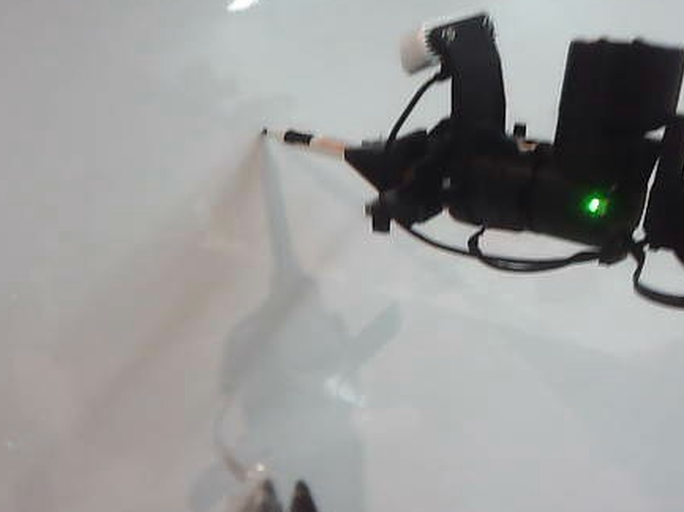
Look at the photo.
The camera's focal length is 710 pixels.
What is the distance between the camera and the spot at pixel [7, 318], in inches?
20.5 in or so.
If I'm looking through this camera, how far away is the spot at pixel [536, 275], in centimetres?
It's about 70.8 cm away.
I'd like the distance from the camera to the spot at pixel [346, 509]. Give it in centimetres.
Approximately 64.4 cm.
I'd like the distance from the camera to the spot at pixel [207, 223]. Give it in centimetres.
Estimated at 57.2 cm.
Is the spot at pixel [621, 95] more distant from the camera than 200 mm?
yes
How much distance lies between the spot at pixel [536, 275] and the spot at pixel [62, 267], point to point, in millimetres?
About 434 mm apart.
